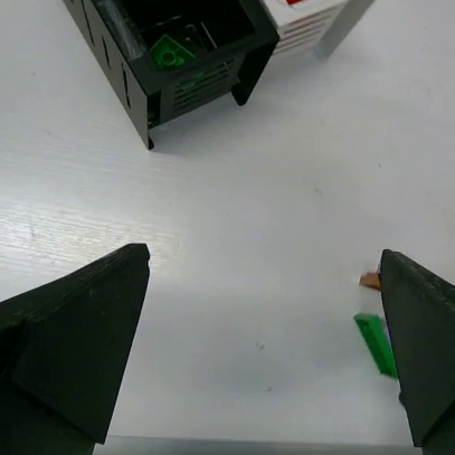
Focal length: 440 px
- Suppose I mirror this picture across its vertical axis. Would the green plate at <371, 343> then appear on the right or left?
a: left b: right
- a: left
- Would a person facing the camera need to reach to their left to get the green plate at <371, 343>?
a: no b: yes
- b: yes
